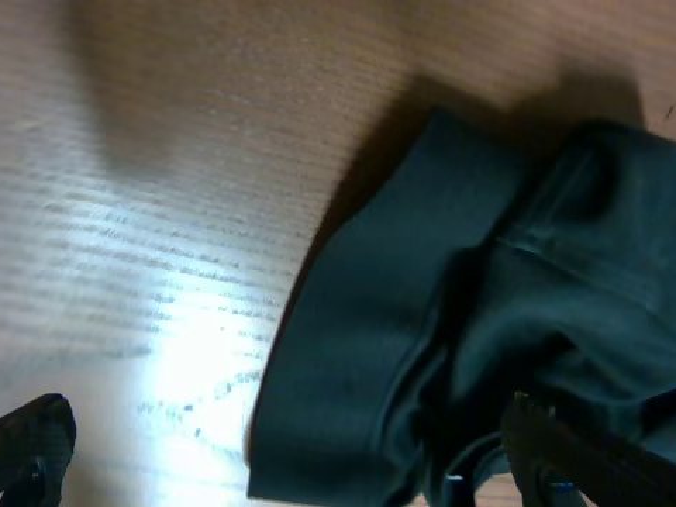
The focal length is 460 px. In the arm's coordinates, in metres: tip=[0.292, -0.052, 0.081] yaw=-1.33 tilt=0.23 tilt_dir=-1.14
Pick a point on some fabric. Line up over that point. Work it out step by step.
Fabric: at (528, 275)
Going straight down, the gripper lands at: (233, 245)
Offset right in the image ≈ 0.104 m
Offset up in the image ≈ -0.004 m
Image right, in the arm's axes = (cos(yaw), sin(yaw)) = (cos(-1.33), sin(-1.33)) = (0.238, -0.971)
Image up, in the arm's axes = (-sin(yaw), cos(yaw)) = (0.971, 0.238)
Move = offset right × image right + offset up × image up = 0.104 × (0.238, -0.971) + (-0.004) × (0.971, 0.238) = (0.021, -0.102) m
Target = tip + move = (0.292, -0.052) + (0.021, -0.102) = (0.313, -0.154) m
Length of the move = √(0.021² + (-0.102)²) = 0.104 m
Lined up to begin with (within 0.02 m)? 0.104 ≥ 0.02, so no
